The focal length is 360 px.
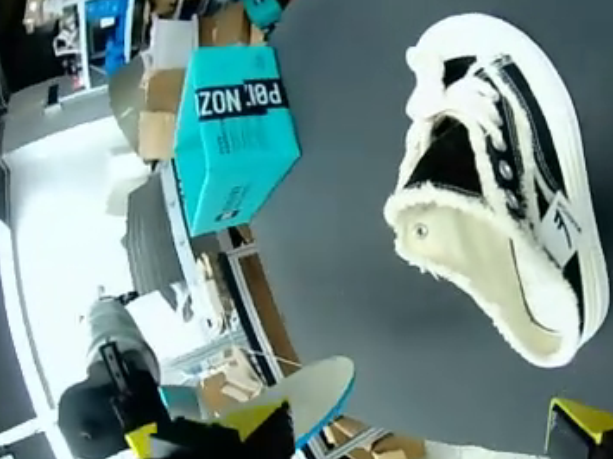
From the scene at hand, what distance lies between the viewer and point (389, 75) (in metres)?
0.35

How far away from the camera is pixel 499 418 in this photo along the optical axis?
29.8 centimetres

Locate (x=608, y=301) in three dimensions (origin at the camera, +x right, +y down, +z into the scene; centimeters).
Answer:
(20.4, 4.7, 18.2)

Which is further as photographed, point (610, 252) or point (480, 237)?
point (480, 237)

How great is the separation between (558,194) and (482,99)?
2.80 inches

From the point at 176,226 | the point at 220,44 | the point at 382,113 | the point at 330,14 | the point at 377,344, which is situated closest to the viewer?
the point at 382,113

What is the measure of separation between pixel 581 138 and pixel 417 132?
0.11 m

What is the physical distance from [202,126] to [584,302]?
495 millimetres

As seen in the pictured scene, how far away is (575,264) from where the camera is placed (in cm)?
17.2

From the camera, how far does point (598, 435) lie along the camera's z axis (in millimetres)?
50

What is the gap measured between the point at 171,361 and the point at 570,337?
1340 mm

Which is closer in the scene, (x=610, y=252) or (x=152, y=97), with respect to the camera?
(x=610, y=252)

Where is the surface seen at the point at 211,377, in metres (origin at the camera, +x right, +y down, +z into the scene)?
(-0.493, 0.676, 1.613)

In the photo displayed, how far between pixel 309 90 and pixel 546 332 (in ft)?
1.41

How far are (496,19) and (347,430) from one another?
6.904 feet

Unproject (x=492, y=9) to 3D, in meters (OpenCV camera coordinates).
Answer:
(0.130, -0.182, 0.223)

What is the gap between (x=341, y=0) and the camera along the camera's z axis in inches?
15.59

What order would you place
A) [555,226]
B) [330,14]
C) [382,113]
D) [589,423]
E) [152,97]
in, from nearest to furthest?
[589,423] < [555,226] < [382,113] < [330,14] < [152,97]

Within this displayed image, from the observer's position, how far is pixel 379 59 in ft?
1.16

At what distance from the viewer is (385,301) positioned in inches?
17.04

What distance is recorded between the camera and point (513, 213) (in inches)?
6.12

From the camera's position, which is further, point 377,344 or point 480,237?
point 377,344

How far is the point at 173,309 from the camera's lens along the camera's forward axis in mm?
2843
